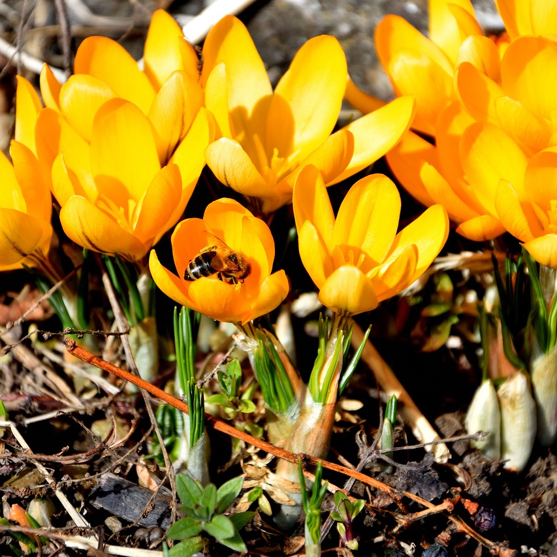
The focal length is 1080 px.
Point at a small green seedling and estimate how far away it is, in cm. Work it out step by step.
Position in the image: (207, 516)
Edge pixels: (168, 551), (243, 483)
Apparent span = √((243 − 168)² + (551 − 483)²) = 101 px
True span ≈ 2.1 cm
Distance = focal length × true span ÷ apparent span = 1080 × 2.1 ÷ 101 = 22.5 cm
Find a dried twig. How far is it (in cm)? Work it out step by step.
Position in the image: (401, 395)
Edge pixels: (352, 328), (445, 461)
Apparent span = √((445 − 352)² + (461 − 328)²) = 162 px
True span ≈ 3.9 cm
Distance = focal length × true span ÷ apparent span = 1080 × 3.9 ÷ 162 = 26.0 cm
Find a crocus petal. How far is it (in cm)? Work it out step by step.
Position in the image: (314, 91)
Edge pixels: (302, 153), (325, 35)
Apparent span = √((325 − 302)² + (153 − 35)²) = 120 px
True span ≈ 2.8 cm
Distance = focal length × true span ÷ apparent span = 1080 × 2.8 ÷ 120 = 25.2 cm
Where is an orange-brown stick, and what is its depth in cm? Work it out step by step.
Position in the image: (234, 431)
Edge pixels: (66, 345), (431, 506)
Apparent span = √((431 − 66)² + (506 − 345)²) = 399 px
True span ≈ 8.7 cm
Distance = focal length × true span ÷ apparent span = 1080 × 8.7 ÷ 399 = 23.5 cm
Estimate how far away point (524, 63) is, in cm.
23.4
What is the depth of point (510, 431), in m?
0.248
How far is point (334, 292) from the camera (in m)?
0.208
